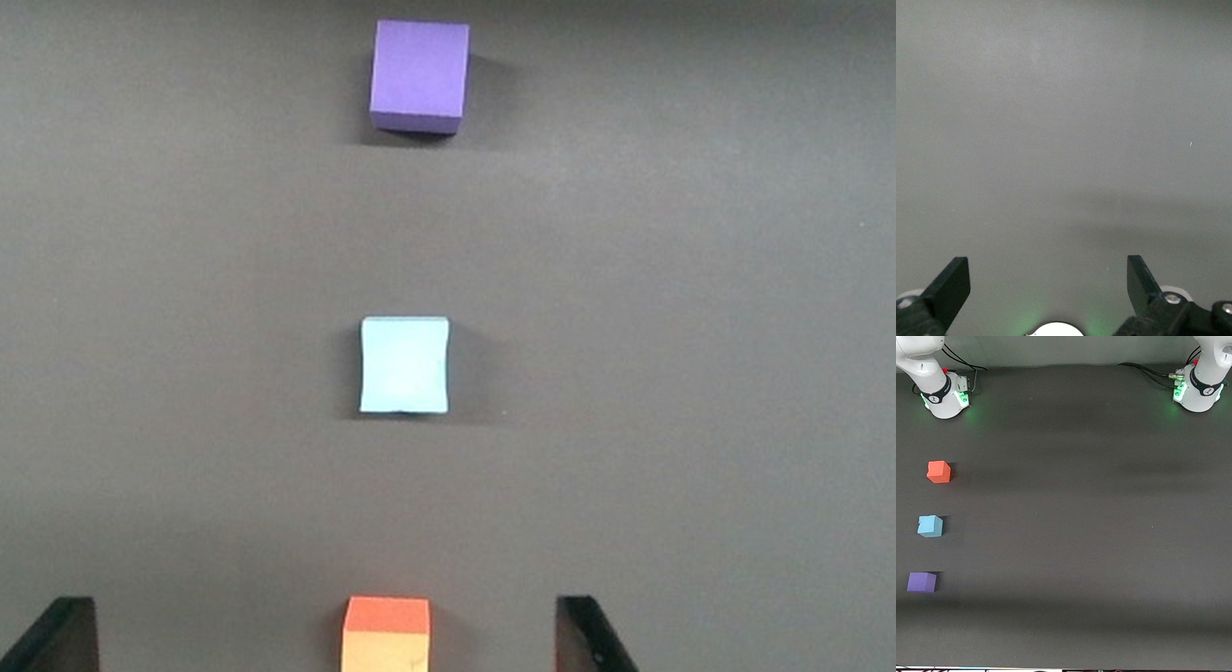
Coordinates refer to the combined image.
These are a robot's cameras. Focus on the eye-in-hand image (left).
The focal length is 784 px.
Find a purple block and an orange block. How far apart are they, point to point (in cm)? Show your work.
Purple block: pixel (421, 78), depth ≈ 52.5 cm
Orange block: pixel (385, 656), depth ≈ 55.5 cm
Offset across the image ≈ 40.3 cm
Depth offset = 55.5 - 52.5 = 3.0 cm
Straight-line distance = sqrt(offset across the image^2 + depth offset^2) = sqrt(40.3^2 + 3.0^2) = 40.4 cm
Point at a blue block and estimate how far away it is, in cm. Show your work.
Pixel: (405, 365)
Opposite edges: (405, 318), (405, 416)
Apparent size = 416 - 318 = 98 px
Actual size ≈ 7.3 cm
Depth = focal length * actual size / apparent size = 784 * 7.3 / 98 = 58.4 cm
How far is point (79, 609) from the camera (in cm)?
15.5
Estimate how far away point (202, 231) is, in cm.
59.9
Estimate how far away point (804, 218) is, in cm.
57.0
